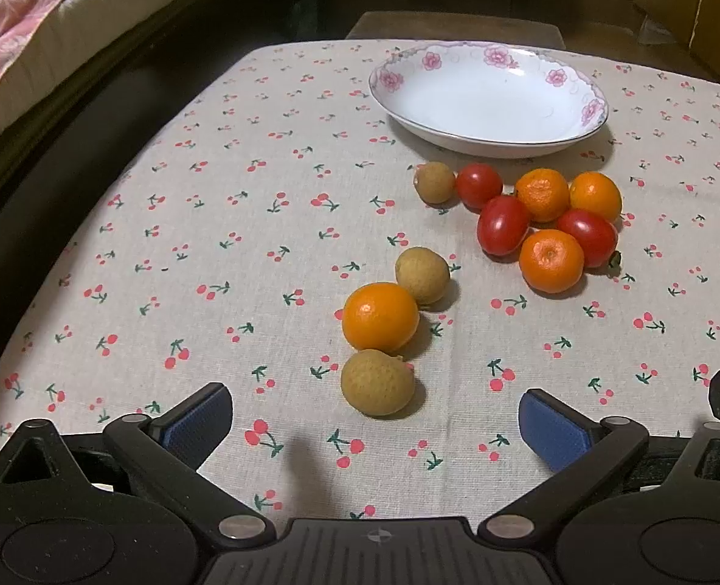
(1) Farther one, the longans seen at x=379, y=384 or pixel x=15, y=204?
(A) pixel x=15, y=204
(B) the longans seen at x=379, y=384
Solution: (A)
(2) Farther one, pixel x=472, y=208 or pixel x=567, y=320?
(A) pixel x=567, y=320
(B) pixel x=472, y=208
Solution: (B)
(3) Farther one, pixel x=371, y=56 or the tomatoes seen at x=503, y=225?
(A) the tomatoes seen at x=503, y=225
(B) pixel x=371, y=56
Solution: (B)
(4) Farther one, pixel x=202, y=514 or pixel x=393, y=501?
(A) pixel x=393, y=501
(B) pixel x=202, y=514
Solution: (A)
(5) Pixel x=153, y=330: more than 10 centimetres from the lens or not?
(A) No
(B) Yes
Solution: (B)
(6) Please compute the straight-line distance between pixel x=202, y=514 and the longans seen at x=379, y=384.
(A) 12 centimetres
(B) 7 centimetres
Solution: (A)
